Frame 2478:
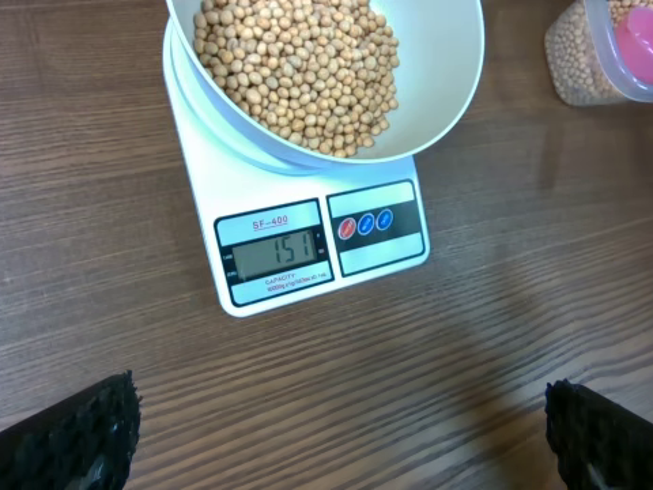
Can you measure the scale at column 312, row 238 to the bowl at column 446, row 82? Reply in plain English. 0.13 meters
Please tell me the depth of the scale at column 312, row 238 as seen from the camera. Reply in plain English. Estimated at 0.29 meters.
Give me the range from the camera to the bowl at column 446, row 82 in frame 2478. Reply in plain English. Roughly 0.26 meters from the viewpoint.
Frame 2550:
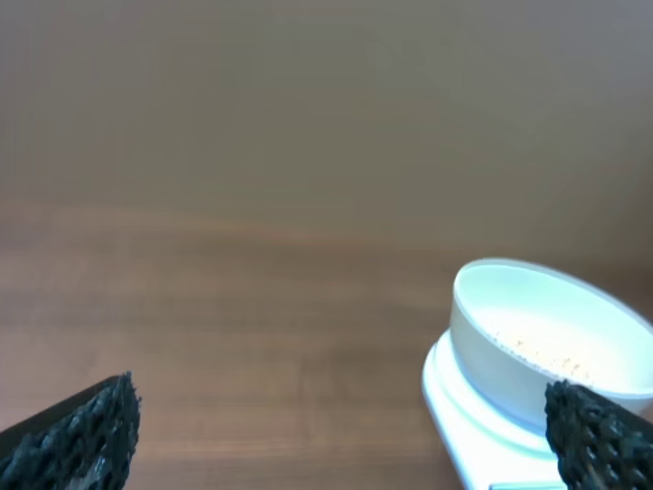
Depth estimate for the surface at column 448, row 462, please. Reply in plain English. Approximately 0.32 meters.
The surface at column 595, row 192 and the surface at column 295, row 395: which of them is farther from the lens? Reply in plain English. It's the surface at column 595, row 192.
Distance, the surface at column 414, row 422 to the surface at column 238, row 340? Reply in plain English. Looks like 0.17 meters.
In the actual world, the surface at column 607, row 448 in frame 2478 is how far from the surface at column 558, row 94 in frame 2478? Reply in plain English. ~0.40 meters
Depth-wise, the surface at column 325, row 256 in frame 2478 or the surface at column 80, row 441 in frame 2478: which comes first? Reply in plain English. The surface at column 80, row 441 in frame 2478 is the nearer one.
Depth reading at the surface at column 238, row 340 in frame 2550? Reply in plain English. Depth: 0.40 meters.
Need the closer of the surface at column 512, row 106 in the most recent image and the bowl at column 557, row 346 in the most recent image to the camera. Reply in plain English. Should be the bowl at column 557, row 346 in the most recent image.
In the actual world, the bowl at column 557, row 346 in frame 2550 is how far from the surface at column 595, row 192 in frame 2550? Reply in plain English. About 0.41 meters.
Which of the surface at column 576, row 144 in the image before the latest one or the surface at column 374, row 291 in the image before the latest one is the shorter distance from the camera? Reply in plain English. It looks like the surface at column 374, row 291 in the image before the latest one is nearer.
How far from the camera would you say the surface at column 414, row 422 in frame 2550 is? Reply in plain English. Roughly 0.35 meters.
